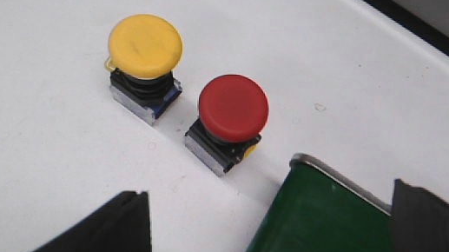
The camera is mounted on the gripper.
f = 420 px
For the yellow button at (145, 46) versus the red button at (232, 102) in the camera frame, the vertical direction is up.
With the yellow button at (145, 46) as the reference, the red button at (232, 102) lies to the right in the picture.
